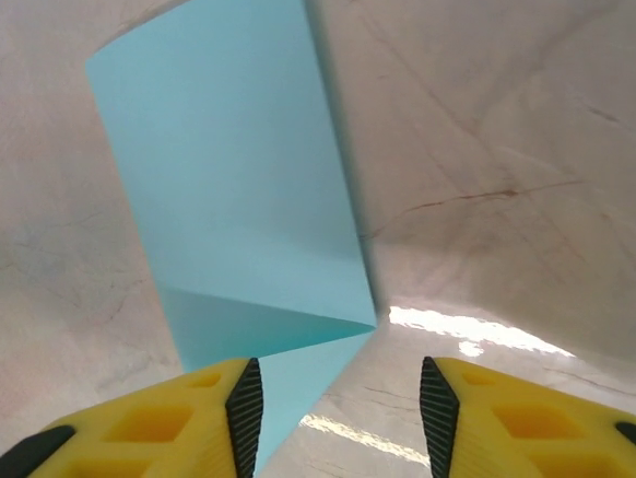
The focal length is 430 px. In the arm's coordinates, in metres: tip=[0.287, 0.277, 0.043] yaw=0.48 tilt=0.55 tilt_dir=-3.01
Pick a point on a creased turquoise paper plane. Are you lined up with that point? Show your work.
Creased turquoise paper plane: pixel (211, 100)
Where the gripper would land: (398, 313)
Gap right in the picture ≈ -0.062 m
Gap up in the picture ≈ 0.058 m
Picture right, in the arm's axes = (cos(yaw), sin(yaw)) = (cos(0.48), sin(0.48)) = (0.887, 0.462)
Picture up, in the arm's axes = (-sin(yaw), cos(yaw)) = (-0.462, 0.887)
Move = gap right * picture right + gap up * picture up = -0.062 * (0.887, 0.462) + 0.058 * (-0.462, 0.887) = (-0.082, 0.023) m
New position = tip + move = (0.287, 0.277) + (-0.082, 0.023) = (0.205, 0.300) m
Length of the move = sqrt((-0.082)^2 + 0.023^2) = 0.085 m
Lined up (within 0.02 m)? 0.085 >= 0.02, so no
